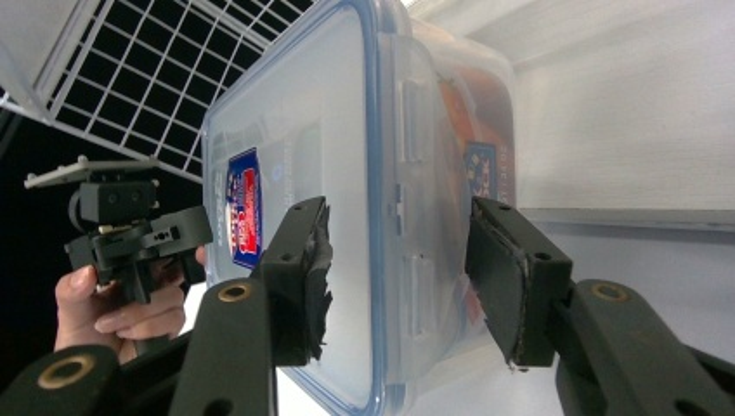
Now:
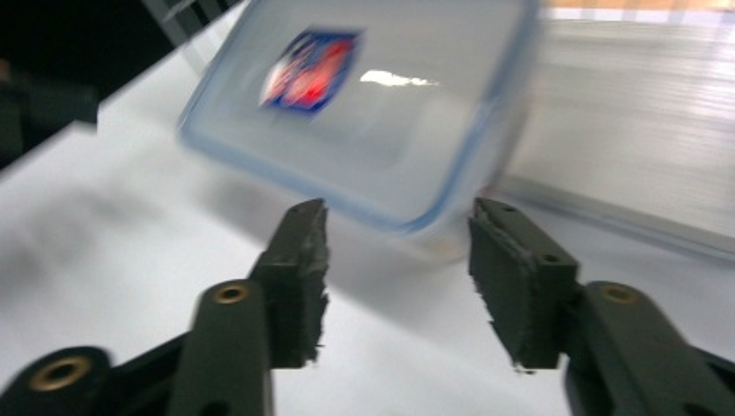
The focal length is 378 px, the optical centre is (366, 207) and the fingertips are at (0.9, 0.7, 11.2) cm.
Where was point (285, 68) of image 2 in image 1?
[230, 216]
